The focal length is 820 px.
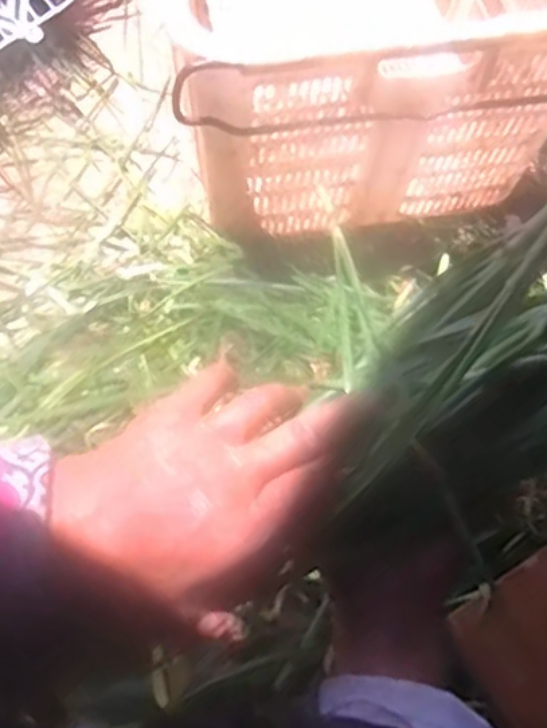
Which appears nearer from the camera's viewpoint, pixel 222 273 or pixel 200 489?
pixel 200 489

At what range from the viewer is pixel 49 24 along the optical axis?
1.15 m

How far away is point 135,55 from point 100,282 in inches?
16.15

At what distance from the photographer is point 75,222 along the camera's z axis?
103.7 centimetres

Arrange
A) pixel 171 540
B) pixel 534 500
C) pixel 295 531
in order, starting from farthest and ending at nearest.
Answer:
1. pixel 534 500
2. pixel 295 531
3. pixel 171 540

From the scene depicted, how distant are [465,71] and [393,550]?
55.1 centimetres

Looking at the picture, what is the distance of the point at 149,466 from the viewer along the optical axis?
0.35 m

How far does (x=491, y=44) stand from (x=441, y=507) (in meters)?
0.52

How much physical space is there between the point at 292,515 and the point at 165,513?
0.06 metres

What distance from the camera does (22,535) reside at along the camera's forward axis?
1.061 ft

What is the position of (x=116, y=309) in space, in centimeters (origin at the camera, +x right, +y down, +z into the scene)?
(-18.2, -6.4, 94.0)

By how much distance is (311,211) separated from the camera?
3.239 feet

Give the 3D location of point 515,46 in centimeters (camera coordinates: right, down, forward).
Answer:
(23.1, -30.4, 76.7)

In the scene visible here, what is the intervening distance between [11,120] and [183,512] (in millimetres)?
908

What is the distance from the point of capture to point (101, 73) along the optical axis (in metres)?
1.16

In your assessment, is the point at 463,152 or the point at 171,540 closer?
the point at 171,540

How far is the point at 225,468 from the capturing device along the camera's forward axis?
0.37 meters

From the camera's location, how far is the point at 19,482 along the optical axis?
32.9 centimetres

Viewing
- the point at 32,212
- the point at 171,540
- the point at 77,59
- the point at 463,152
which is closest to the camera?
the point at 171,540

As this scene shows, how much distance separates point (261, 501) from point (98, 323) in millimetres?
607

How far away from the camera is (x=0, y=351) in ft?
3.07

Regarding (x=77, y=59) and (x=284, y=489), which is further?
(x=77, y=59)

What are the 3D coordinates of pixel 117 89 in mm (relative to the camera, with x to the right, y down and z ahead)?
(-226, -398, 1154)
